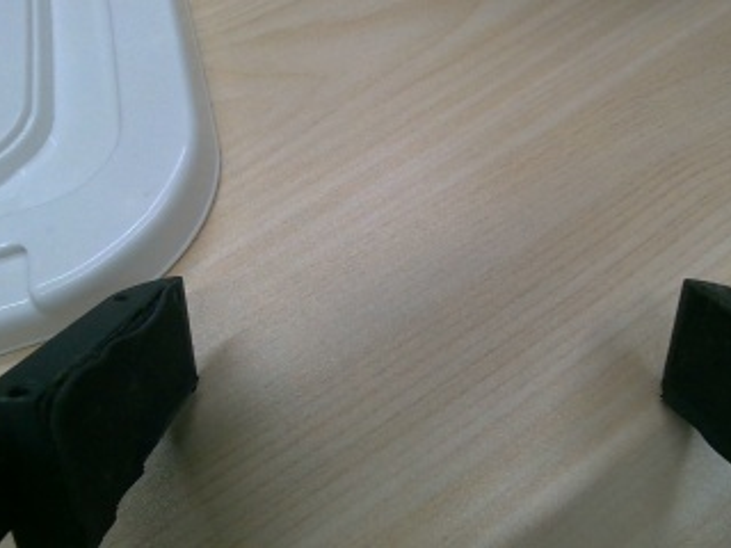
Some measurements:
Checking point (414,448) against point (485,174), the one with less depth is point (414,448).
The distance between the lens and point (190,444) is 9.5cm.
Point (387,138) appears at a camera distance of 12.6cm.
